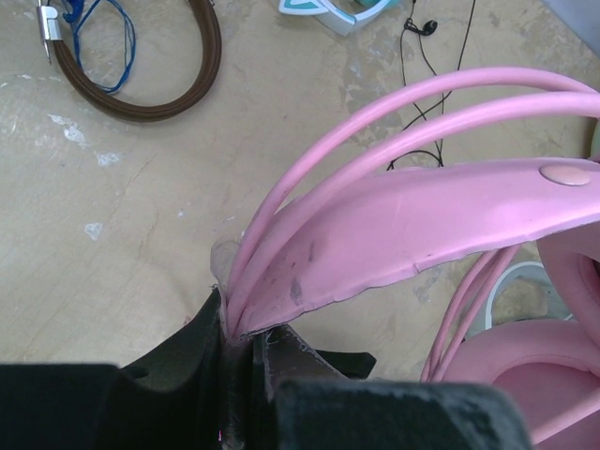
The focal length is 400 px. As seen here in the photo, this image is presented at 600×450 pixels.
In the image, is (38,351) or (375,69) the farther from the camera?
(375,69)

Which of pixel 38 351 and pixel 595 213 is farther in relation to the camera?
pixel 38 351

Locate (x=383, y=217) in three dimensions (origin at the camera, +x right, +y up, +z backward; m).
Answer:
(0.020, 0.002, -0.100)

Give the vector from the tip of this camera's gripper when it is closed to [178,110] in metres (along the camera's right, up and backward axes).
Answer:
(-0.095, 0.134, -0.225)

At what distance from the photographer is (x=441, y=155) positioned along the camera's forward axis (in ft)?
1.812

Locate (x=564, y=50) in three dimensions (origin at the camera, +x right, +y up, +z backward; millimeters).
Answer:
(399, 264, -638)

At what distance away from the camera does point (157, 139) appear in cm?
39.2

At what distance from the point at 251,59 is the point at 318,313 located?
30.1 cm

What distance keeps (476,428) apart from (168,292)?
41.2cm

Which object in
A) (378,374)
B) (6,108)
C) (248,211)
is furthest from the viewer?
(378,374)

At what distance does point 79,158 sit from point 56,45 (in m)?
0.098

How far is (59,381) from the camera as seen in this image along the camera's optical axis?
31mm

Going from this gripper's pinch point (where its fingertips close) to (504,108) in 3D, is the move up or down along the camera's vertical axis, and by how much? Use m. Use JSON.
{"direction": "up", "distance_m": 0.053}

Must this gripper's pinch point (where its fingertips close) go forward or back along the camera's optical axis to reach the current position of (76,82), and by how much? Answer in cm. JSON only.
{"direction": "forward", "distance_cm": 18.1}

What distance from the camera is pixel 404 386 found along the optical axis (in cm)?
3.4

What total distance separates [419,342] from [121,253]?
1.346ft

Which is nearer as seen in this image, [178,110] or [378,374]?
[178,110]

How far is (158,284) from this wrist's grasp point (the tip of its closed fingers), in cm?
29.1

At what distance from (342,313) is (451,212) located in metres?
0.426

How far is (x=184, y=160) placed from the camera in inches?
15.97

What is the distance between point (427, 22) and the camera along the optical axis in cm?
51.4

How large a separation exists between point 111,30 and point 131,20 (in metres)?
0.022

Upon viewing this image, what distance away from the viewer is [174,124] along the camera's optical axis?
0.398 m

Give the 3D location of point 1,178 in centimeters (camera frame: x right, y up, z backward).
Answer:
(-26.6, 4.1, -33.7)

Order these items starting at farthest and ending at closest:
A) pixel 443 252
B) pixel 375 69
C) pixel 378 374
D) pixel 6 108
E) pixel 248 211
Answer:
pixel 378 374, pixel 375 69, pixel 248 211, pixel 6 108, pixel 443 252

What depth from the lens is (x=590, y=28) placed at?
2.105 ft

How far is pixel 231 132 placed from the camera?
0.424 m
